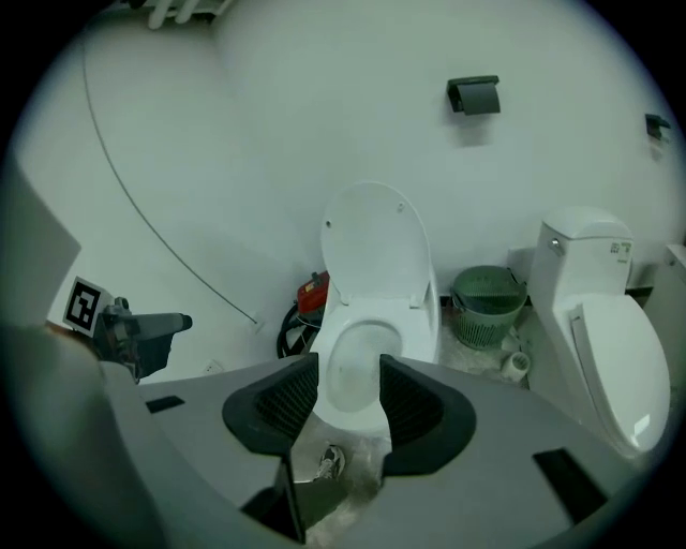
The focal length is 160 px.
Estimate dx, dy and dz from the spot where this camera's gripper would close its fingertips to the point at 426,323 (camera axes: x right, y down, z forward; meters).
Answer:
(0.245, 0.091, 0.334)

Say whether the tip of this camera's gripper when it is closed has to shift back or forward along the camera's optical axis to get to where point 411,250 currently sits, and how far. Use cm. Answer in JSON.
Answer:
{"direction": "forward", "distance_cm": 35.6}

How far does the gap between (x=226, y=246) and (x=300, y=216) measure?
0.496m

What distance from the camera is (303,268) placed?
3.927 feet

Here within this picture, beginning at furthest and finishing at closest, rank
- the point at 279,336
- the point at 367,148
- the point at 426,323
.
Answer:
the point at 279,336 → the point at 367,148 → the point at 426,323

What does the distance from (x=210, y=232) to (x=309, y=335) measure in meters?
0.859

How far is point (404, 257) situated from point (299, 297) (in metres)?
0.607

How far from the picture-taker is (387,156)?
0.611m

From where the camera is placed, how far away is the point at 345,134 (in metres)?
0.616

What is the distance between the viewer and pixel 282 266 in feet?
3.364

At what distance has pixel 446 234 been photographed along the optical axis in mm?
703

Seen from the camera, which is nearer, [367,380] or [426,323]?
[426,323]

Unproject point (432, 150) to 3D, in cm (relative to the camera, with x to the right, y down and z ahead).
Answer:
(35.6, -50.9, 52.1)

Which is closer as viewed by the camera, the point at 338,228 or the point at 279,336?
the point at 338,228

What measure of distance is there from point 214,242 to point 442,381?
0.933 m

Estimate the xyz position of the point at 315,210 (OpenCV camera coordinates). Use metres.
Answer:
(-0.183, -0.393, 0.946)

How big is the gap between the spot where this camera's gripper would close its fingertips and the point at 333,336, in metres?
0.471

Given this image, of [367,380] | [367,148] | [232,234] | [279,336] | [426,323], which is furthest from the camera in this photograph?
[279,336]

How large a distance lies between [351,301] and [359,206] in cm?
35.3

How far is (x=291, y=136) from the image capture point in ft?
2.321

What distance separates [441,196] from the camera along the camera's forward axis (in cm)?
61.8

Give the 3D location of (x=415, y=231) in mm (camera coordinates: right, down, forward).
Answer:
(199, -125, 433)

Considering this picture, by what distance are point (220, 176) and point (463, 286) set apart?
1.437 meters

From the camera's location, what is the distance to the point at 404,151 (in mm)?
571

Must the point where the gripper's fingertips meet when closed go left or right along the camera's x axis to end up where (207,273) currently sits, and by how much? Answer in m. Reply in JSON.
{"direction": "left", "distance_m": 0.643}

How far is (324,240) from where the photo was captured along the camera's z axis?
594mm
